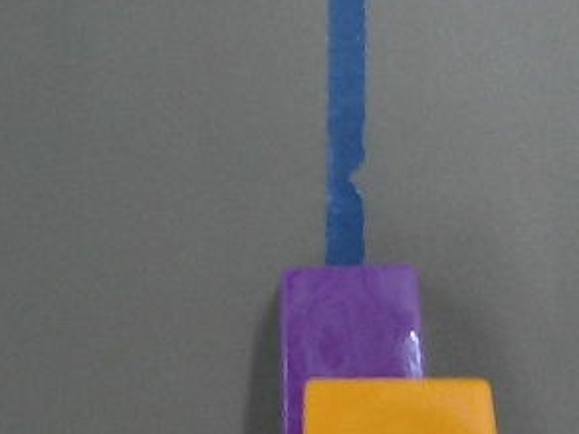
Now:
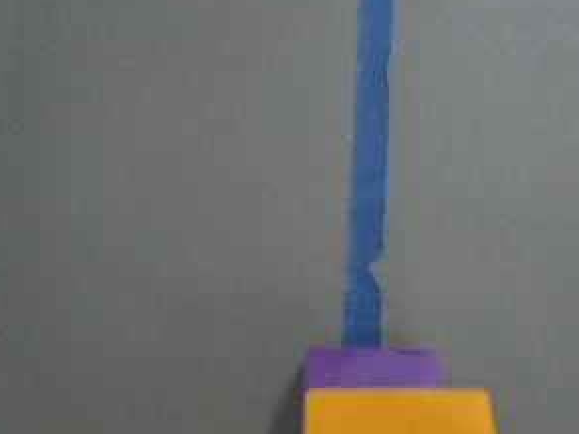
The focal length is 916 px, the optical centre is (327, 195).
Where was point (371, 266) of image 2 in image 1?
[353, 176]
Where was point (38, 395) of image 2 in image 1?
[25, 323]
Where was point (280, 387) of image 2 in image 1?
[265, 304]
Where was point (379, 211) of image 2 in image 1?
[359, 116]
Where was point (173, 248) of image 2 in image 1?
[148, 169]
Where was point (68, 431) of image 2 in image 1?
[57, 357]
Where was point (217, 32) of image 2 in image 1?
out of view
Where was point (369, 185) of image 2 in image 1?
[348, 89]
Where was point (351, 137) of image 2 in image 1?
[327, 39]
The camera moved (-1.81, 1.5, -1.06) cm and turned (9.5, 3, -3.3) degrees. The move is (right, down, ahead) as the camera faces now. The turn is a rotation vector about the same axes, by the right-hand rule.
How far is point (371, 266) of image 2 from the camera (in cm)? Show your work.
Same point in image 1: (353, 176)
Lens distortion: small
Without the rotation = (353, 176) rotated by (-9.5, -3, 3.3) degrees = (302, 329)
Disparity in x = 302 - 371 = -69 px
Pixels from centre = 302 - 327 = -25 px
Depth = (focal length * move right - pixels from centre * move ahead) / disparity = (916 * (-1.81) - (-25) * (-1.06)) / (-69) = (-1657.96 - 26.5) / (-69) = -1684.46 / (-69) = 24.4 cm
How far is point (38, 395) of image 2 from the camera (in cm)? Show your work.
Same point in image 1: (25, 323)
Lens distortion: small
Without the rotation = (25, 323) rotated by (-9.5, -3, 3.3) degrees = (-53, 467)
Disparity in x = -53 - 38 = -91 px
Pixels from centre = -53 - 327 = -380 px
Depth = (focal length * move right - pixels from centre * move ahead) / disparity = (916 * (-1.81) - (-380) * (-1.06)) / (-91) = (-1657.96 - 402.8) / (-91) = -2060.76 / (-91) = 22.6 cm
